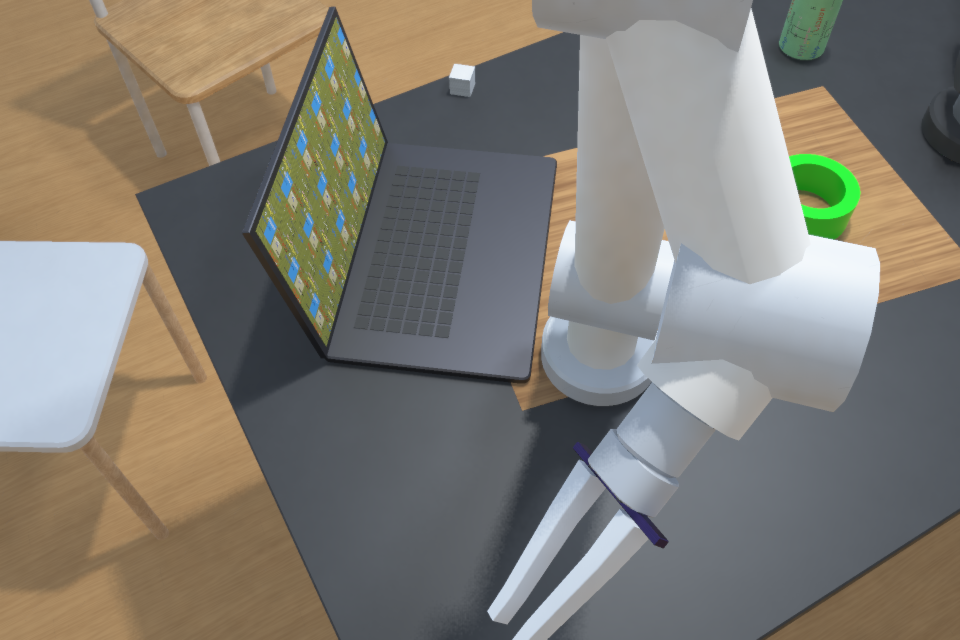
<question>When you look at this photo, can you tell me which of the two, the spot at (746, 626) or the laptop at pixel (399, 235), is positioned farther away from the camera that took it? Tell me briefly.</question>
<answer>The laptop at pixel (399, 235), it's more distant.</answer>
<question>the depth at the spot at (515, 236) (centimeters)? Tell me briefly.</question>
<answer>I'd say 109.3 cm.</answer>
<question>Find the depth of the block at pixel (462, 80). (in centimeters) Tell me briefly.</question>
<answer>Roughly 123.9 cm from the viewpoint.</answer>
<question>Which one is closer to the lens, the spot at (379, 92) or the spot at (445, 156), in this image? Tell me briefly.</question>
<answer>The spot at (445, 156).</answer>
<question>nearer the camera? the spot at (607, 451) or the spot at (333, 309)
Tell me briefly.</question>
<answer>It's the spot at (607, 451).</answer>
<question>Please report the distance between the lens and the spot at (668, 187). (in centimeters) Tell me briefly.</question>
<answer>The camera is 48.7 cm from the spot at (668, 187).</answer>
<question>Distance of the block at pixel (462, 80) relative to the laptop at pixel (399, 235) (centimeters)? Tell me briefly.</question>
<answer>Straight line: 28.4 cm.</answer>
